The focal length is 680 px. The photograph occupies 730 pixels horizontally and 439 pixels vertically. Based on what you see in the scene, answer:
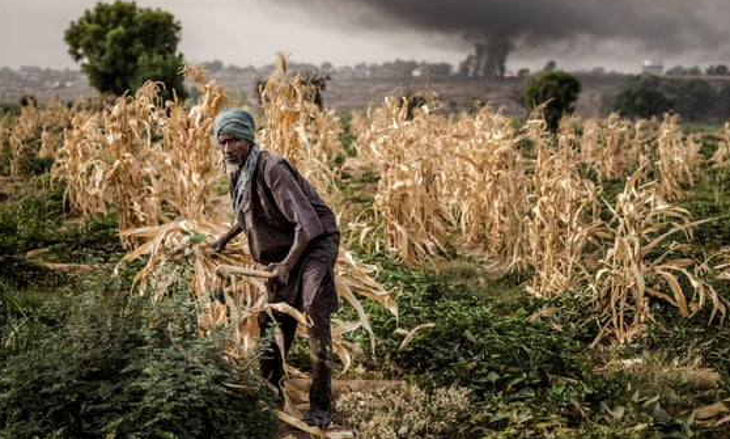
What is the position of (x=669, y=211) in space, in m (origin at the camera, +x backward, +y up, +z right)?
(-5.54, 0.06, 2.47)

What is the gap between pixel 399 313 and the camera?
5.34 meters

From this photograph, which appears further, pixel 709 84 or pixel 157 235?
pixel 709 84

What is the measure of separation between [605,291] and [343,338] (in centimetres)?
220

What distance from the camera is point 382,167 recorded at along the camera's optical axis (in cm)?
771

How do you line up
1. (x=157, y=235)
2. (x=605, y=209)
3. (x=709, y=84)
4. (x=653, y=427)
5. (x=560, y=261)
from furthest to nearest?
(x=709, y=84) → (x=605, y=209) → (x=560, y=261) → (x=157, y=235) → (x=653, y=427)

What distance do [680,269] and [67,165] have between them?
759cm

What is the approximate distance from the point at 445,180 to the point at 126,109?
3907 millimetres

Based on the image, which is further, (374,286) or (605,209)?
(605,209)

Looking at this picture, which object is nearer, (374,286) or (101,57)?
(374,286)

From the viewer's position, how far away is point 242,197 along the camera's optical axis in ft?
11.9

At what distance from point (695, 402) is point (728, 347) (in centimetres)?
98

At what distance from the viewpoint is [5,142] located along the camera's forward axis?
60.3 feet

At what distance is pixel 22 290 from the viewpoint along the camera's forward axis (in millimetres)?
6092

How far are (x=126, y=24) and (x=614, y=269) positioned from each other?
43364 mm

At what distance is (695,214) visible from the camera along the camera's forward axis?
9.81 meters

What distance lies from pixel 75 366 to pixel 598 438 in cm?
241

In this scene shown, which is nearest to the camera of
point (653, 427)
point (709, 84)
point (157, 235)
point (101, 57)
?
point (653, 427)

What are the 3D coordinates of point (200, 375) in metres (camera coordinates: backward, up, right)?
(-2.96, -0.68, -0.72)

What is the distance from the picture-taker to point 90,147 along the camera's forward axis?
9230mm

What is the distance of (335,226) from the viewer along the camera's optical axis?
3639 mm

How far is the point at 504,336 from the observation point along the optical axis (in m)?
4.50

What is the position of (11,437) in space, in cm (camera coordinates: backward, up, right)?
(-255, -82, -134)
